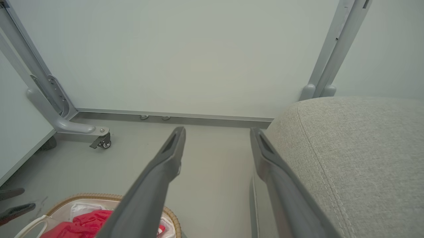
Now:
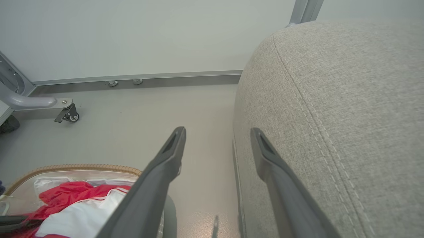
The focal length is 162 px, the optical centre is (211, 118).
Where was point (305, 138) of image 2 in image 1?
[324, 208]
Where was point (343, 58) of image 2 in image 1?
[355, 140]
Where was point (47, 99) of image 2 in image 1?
[88, 126]
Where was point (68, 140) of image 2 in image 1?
[97, 165]
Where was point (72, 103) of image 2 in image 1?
[108, 132]
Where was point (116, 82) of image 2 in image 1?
[147, 115]
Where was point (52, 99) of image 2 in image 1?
[92, 127]
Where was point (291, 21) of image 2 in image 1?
[310, 82]
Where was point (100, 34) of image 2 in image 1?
[145, 78]
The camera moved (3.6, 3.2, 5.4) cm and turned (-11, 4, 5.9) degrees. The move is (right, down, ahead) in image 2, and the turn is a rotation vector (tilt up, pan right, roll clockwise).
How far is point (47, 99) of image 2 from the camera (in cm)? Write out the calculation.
In image 1: (88, 126)
Lens distortion: too large to triangulate
Depth ≈ 51.8 cm
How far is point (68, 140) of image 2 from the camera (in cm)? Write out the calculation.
In image 1: (97, 165)
Lens distortion: too large to triangulate
Depth ≈ 52.1 cm
